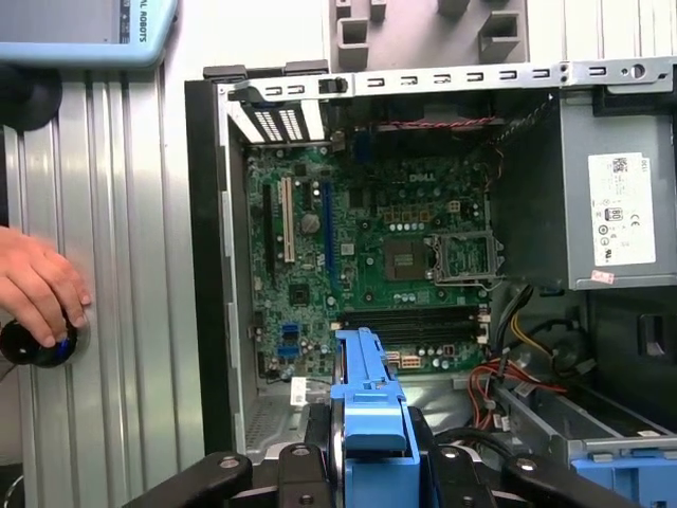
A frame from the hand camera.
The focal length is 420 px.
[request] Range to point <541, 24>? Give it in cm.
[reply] about 44.8 cm
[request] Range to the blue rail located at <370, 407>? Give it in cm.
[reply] about 12.4 cm
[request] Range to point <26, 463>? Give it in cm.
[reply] about 45.8 cm
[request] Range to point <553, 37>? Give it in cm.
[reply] about 44.8 cm
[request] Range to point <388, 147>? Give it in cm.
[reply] about 34.5 cm
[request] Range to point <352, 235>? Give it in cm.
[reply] about 43.2 cm
